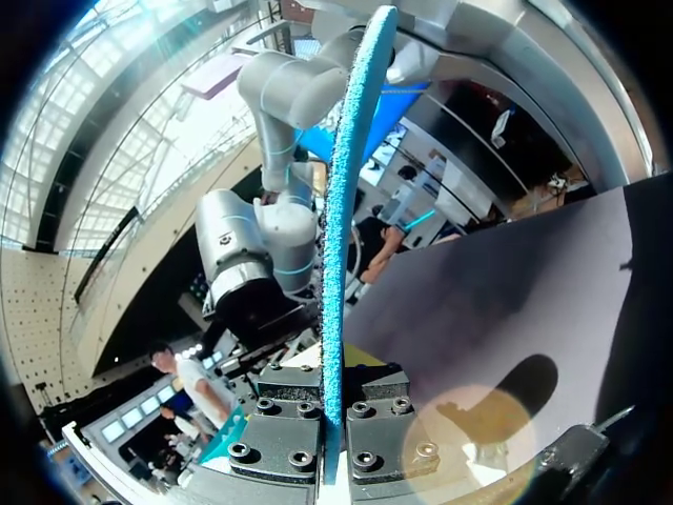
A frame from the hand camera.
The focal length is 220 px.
In terms of distance from the camera, does the spot at 439,319 exceed the spot at 443,98? Answer yes or no.
Answer:
no
Guess how far the spot at 170,230 is from the lens. Measure in feet. Reply in plain English.
Answer:
Close to 13.9 feet.
how far is the spot at 372,202 from the spot at 170,230 in real life
Measure in feet. Reply in plain English.
Answer:
About 15.8 feet.
How far away from the viewer does the spot at 486,308 sit, in feet? Reply in plain English.
Answer:
It's 0.8 feet away.
What depth does the camera see the spot at 444,294 at, in feet? Reply in plain English.
Answer:
I'd say 1.2 feet.
Depth reading at the spot at 247,160, in feet? Reply in plain English.
Answer:
I'd estimate 15.9 feet.
camera to the spot at 372,202 distance pls
Measure in feet. Reply in plain English.
Answer:
It's 15.8 feet away.
Not the pixel distance, the real one: how far is the spot at 444,294 from the spot at 439,319, in feet? Reply in plain English.
Answer:
0.2 feet
